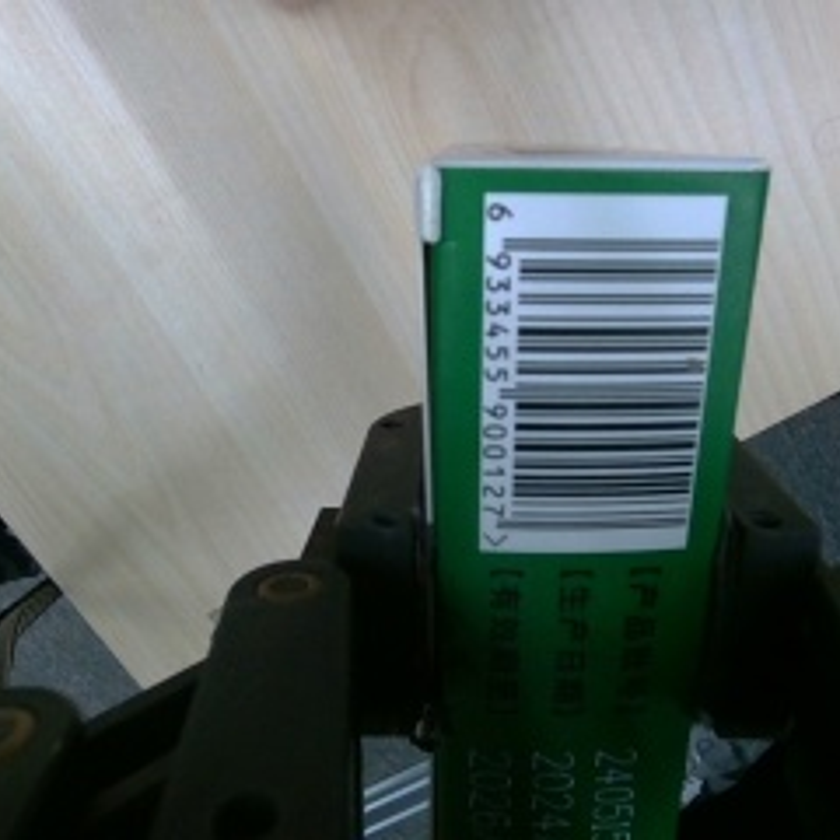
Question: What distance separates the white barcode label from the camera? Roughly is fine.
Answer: That's 7 centimeters.

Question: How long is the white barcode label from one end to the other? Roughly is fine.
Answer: 3 centimeters.

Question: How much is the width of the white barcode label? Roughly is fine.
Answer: Around 2 centimeters, I'd say.

